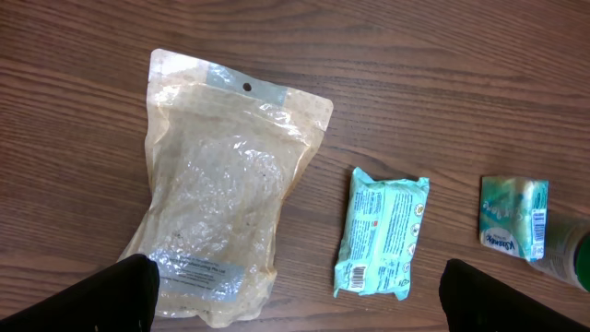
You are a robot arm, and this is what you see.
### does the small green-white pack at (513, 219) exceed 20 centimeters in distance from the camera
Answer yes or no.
yes

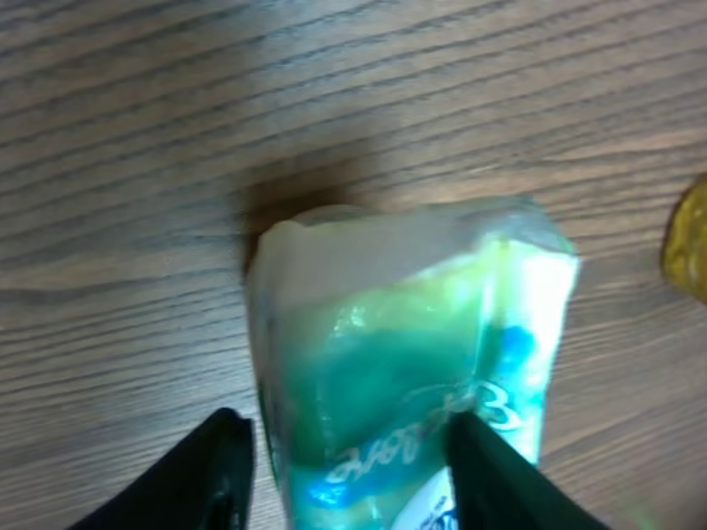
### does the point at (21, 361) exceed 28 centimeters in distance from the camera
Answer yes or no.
no

